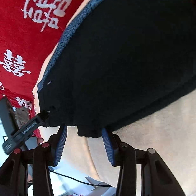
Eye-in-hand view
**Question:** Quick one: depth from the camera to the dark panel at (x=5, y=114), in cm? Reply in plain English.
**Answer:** The z-distance from the camera to the dark panel at (x=5, y=114) is 13.2 cm.

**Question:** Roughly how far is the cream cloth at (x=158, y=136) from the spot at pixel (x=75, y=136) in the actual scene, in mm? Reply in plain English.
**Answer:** A string stretched from the cream cloth at (x=158, y=136) to the spot at pixel (x=75, y=136) would measure 205 mm.

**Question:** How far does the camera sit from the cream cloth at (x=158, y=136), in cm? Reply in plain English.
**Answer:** In this image, the depth of the cream cloth at (x=158, y=136) is roughly 8.8 cm.

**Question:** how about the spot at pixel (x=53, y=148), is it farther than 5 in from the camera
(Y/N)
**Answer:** N

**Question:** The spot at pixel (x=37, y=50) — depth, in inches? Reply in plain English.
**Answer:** The estimated depth of the spot at pixel (x=37, y=50) from the camera is 11.9 in.

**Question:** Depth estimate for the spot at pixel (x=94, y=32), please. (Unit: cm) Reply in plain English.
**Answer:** The spot at pixel (x=94, y=32) appears at a camera distance of 12.7 cm.

